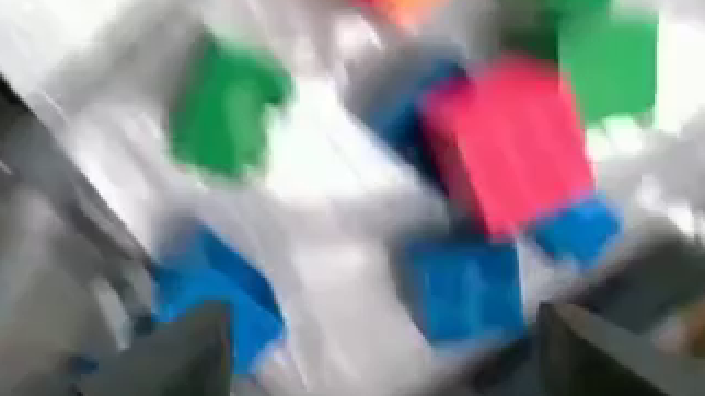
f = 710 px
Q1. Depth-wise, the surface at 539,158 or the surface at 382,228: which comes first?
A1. The surface at 539,158

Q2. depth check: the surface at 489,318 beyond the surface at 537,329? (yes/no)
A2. No

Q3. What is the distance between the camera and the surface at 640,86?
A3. 0.205 m

